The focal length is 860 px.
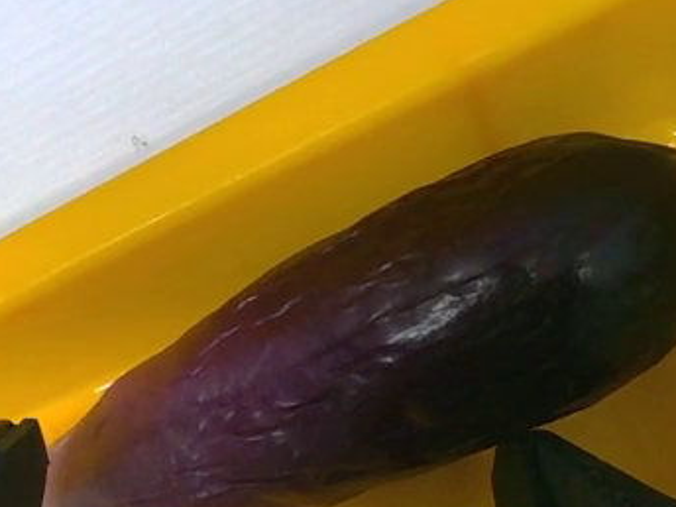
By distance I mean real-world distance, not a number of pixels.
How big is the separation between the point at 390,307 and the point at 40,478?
0.070m

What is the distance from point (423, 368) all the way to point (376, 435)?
1.3 centimetres

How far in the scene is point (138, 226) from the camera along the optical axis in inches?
5.83

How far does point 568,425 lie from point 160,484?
7.8 centimetres

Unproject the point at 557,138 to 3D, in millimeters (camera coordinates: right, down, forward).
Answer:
(33, -17, 132)

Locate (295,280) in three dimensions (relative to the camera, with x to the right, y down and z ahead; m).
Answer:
(-0.007, 0.004, 0.130)

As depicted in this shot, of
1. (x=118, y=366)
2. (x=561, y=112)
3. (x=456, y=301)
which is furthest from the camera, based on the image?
(x=118, y=366)

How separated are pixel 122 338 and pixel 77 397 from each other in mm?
23

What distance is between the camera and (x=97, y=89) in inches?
7.83

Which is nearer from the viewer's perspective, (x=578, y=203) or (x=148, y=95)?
(x=578, y=203)

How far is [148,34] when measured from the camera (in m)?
0.197

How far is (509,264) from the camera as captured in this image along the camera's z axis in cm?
11.6

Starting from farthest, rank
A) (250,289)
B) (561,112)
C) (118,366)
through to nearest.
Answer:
(118,366)
(561,112)
(250,289)

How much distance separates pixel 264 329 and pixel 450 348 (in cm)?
2.8

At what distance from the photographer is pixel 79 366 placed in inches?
7.00

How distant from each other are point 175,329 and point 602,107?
9.4 centimetres

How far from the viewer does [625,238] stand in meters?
0.117

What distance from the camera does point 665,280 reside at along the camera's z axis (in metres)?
0.118

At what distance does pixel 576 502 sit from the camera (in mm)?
112

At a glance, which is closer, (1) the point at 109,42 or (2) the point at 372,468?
(2) the point at 372,468

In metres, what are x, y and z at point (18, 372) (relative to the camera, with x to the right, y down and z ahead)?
(-0.066, 0.025, 0.171)

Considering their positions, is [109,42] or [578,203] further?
[109,42]

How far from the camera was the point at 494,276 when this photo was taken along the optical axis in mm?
116
